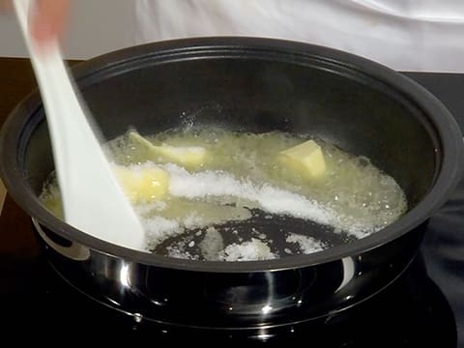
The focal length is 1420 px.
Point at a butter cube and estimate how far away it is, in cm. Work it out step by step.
Location: (173, 152)
Endpoints: (129, 136), (205, 159)
Size in pixels = sqrt((205 - 129)**2 + (159 - 136)**2) = 79 px
True size ~ 4.6 cm
Distance = focal length * true size / size in pixels = 1420 * 4.6 / 79 = 82.7 cm
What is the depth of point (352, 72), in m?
0.790
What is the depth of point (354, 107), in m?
0.805
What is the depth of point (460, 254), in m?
0.743
